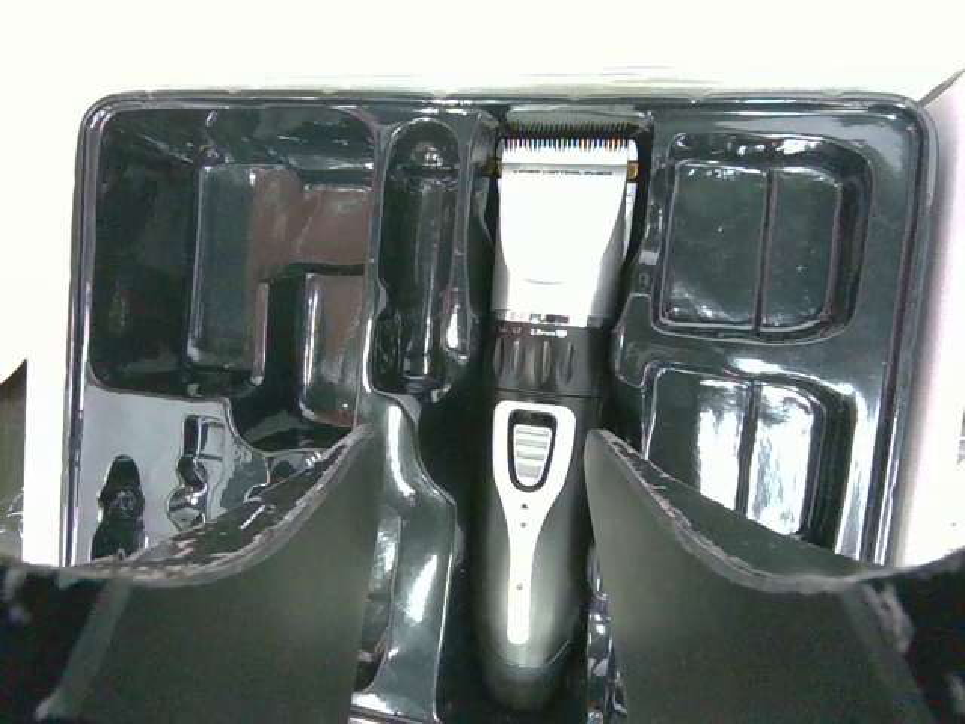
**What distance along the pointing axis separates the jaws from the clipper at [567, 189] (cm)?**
7.2 cm

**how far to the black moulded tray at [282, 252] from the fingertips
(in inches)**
5.2 in

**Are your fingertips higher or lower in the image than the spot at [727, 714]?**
higher

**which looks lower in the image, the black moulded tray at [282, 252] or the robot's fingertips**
the robot's fingertips

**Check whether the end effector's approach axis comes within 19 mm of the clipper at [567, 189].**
no

